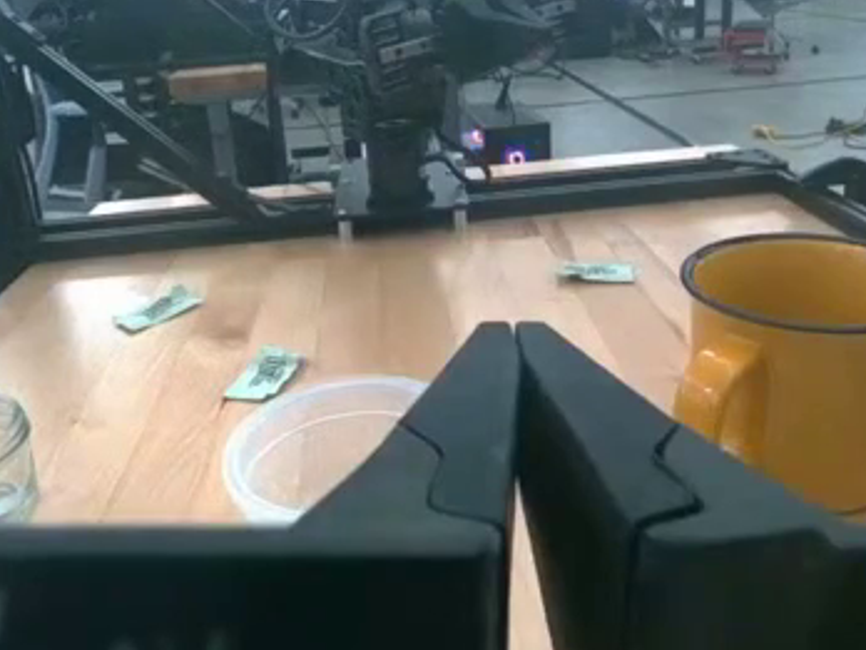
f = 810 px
Q: How far left or right of the fingertips is the handle?
A. left: 10.2 centimeters
B. right: 10.2 centimeters
A: B
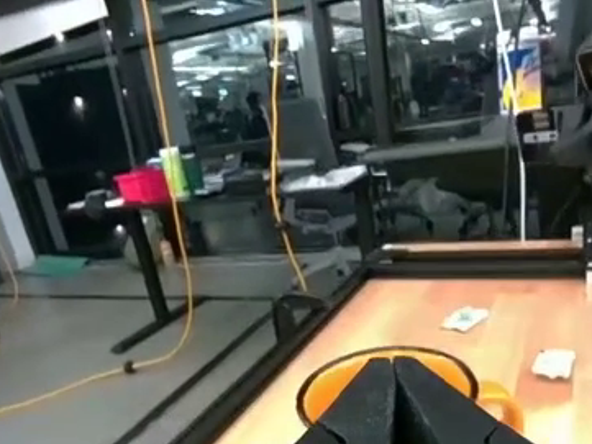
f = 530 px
Q: How far left or right of the fingertips is the orange mug?
A. left: 2.2 centimeters
B. right: 2.2 centimeters
A: A
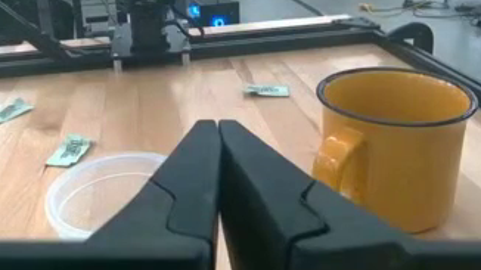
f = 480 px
Q: How far left or right of the fingertips is the handle seen at (340, 151)?
A. right: 10.0 centimeters
B. left: 10.0 centimeters
A: A
